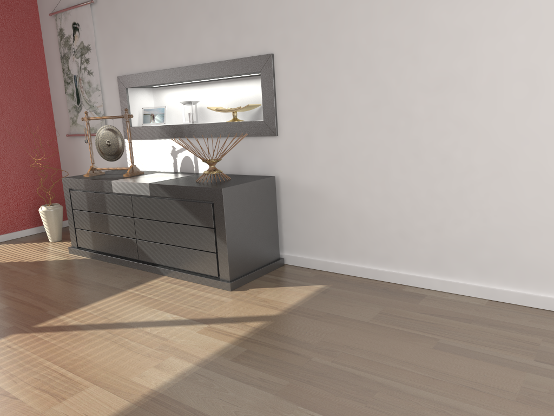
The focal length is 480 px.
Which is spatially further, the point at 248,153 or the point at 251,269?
the point at 248,153

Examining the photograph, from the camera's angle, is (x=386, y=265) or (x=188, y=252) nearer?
(x=386, y=265)

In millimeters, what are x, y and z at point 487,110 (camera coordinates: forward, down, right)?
(2331, -472, 1021)

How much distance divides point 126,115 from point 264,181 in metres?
1.25

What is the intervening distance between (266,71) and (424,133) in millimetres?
1091

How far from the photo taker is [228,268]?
111 inches

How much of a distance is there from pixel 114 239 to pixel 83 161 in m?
1.41

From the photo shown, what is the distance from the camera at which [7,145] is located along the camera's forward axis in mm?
4344

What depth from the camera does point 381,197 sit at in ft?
9.03

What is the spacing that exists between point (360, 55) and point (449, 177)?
2.74 ft

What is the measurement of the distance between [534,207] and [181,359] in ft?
5.83

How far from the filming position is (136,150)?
4002 millimetres

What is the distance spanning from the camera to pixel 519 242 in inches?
92.8

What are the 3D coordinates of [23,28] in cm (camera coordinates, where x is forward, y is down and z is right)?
(438, -164, -231)

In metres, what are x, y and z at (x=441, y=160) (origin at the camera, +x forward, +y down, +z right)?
(2.51, -0.25, 0.86)

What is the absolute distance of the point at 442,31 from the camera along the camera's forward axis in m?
2.38

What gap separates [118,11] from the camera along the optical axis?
3.80 meters

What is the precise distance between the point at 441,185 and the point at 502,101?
51cm

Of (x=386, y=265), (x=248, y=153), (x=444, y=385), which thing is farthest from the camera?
(x=248, y=153)

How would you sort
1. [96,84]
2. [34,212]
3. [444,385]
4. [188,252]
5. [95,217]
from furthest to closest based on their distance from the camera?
[34,212] > [96,84] > [95,217] > [188,252] > [444,385]

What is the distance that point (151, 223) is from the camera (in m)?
3.16

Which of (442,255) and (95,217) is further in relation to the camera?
(95,217)

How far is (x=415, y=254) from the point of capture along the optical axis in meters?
2.70
